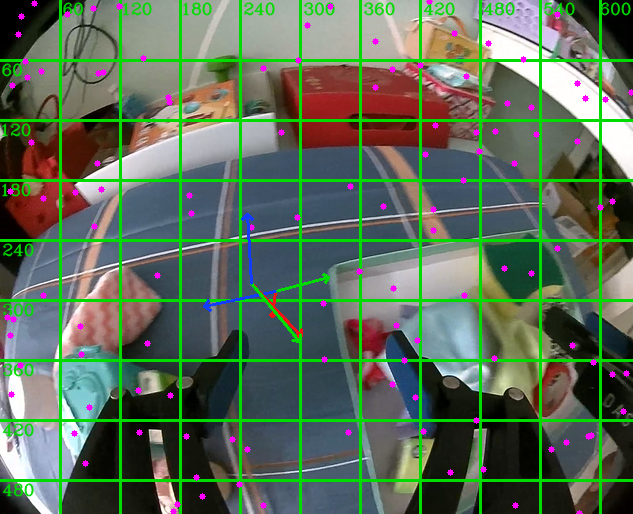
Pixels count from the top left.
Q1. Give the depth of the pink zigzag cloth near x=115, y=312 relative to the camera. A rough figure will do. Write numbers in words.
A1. six inches

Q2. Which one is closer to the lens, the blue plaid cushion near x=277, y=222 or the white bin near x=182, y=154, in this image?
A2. the blue plaid cushion

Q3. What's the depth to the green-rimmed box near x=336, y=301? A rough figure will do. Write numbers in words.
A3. seven inches

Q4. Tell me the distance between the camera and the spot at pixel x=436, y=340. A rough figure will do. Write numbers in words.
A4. five inches

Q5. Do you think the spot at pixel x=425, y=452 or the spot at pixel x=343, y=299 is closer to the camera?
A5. the spot at pixel x=425, y=452

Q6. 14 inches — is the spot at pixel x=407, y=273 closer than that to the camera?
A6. yes

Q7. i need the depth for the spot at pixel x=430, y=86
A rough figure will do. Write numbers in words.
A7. sixteen inches

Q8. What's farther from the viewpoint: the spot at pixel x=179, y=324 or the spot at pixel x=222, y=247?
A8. the spot at pixel x=222, y=247

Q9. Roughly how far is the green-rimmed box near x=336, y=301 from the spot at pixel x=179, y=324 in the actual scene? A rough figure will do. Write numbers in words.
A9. six inches

